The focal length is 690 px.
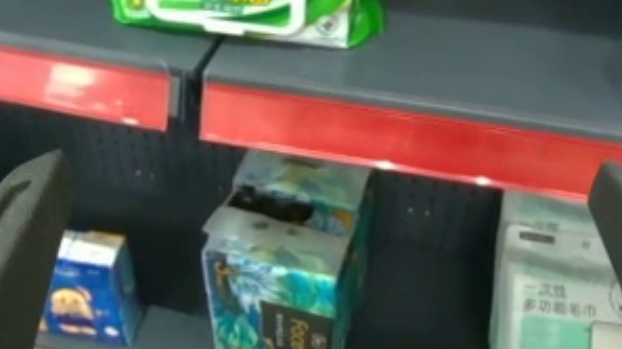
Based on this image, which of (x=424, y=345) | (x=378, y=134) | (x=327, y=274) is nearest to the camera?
(x=378, y=134)

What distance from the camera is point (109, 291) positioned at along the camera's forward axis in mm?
671

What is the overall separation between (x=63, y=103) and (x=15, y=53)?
4.9 cm

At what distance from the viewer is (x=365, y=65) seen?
48.1 cm

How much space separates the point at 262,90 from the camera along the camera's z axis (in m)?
0.458

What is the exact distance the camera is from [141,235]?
0.858 meters

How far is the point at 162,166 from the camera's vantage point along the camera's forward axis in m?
0.858

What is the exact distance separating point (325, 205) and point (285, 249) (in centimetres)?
6.9

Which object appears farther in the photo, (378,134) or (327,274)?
(327,274)

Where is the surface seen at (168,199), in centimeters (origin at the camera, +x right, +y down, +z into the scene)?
(-18.7, 3.4, 88.6)

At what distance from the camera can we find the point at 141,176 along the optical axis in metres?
0.874

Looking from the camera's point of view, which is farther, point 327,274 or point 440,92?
point 327,274

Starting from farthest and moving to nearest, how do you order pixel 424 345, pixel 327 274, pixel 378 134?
pixel 424 345 > pixel 327 274 > pixel 378 134

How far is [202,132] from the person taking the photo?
0.468 m

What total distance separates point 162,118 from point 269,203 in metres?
0.205

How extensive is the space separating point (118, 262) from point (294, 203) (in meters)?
0.188

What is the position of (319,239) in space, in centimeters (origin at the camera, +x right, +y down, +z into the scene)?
(0.7, 6.0, 62.1)

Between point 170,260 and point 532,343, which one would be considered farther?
point 170,260

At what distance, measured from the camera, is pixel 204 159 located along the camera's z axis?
841mm

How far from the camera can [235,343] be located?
0.691m

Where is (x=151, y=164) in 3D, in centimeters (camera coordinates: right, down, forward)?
(-20.2, -1.2, 85.9)

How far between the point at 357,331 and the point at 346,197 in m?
0.190
